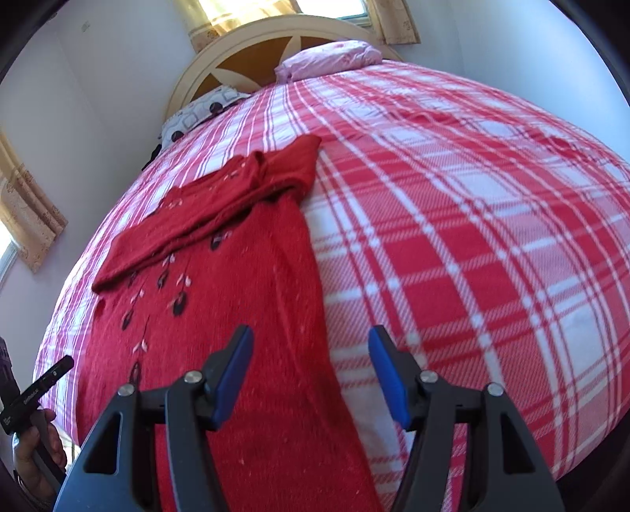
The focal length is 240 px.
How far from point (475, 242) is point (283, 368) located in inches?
6.03

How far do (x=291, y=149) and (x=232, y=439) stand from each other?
1.063 feet

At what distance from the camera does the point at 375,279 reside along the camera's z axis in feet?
0.50

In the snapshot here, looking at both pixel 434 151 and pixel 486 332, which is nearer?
pixel 486 332

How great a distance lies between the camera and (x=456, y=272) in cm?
13.4

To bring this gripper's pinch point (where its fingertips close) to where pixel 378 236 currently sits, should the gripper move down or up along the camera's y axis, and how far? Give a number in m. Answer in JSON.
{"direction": "up", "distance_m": 0.061}

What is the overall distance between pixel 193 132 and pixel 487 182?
4.352 ft

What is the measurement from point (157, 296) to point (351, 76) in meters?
1.02

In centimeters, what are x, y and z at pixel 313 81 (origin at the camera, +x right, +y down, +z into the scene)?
(2.4, -86.7, 86.5)

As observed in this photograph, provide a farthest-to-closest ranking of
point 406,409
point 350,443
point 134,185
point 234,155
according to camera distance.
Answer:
point 134,185 → point 234,155 → point 350,443 → point 406,409

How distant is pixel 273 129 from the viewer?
47.8cm

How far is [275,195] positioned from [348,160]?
0.11 metres

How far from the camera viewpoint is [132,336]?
207 millimetres

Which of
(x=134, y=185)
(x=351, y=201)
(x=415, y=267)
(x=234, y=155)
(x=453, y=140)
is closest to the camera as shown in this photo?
(x=415, y=267)

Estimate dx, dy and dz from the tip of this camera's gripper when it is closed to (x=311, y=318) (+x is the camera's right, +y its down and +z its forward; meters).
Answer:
(0.001, -0.008, 0.010)

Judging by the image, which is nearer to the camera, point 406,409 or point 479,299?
point 406,409

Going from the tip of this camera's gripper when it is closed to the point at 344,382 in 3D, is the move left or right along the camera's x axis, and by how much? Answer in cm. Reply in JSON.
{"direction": "right", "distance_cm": 2.0}

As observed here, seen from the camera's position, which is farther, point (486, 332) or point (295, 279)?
point (295, 279)

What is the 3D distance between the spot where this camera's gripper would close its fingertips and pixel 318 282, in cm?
4.1

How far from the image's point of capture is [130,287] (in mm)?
272

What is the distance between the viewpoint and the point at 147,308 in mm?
226

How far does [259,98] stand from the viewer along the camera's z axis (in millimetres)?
972

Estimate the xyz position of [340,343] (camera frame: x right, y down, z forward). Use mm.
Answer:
(19, 44, 138)

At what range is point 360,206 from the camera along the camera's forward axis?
0.663 feet

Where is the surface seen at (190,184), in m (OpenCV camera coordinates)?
(-0.224, -0.161, 0.403)

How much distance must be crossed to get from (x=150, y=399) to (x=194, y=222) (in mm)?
243

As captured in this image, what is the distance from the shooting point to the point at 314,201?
23.3cm
